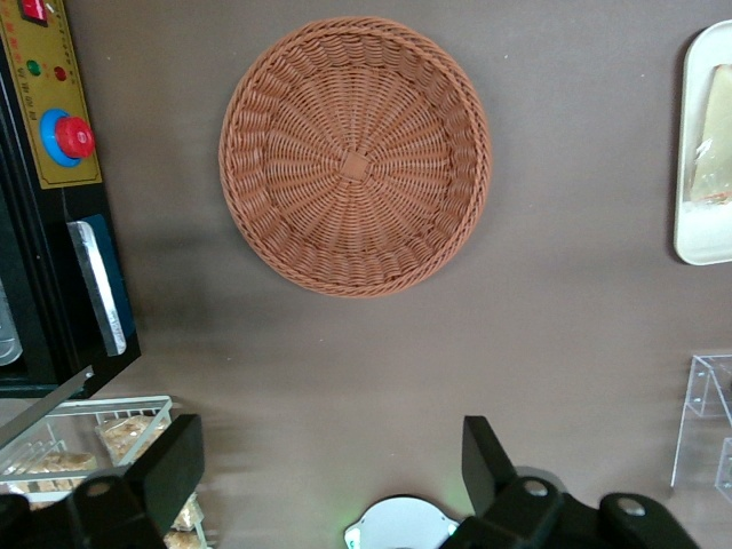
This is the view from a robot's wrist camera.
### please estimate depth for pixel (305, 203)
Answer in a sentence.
From the lens, pixel (305, 203) is about 53 centimetres away.

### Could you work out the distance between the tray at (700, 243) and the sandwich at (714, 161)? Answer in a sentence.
As the crow flies, the tray at (700, 243) to the sandwich at (714, 161) is 10 centimetres.

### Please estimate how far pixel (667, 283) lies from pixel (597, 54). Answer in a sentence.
In the real scene, pixel (667, 283) and pixel (597, 54) are separated by 29 centimetres, point to point.

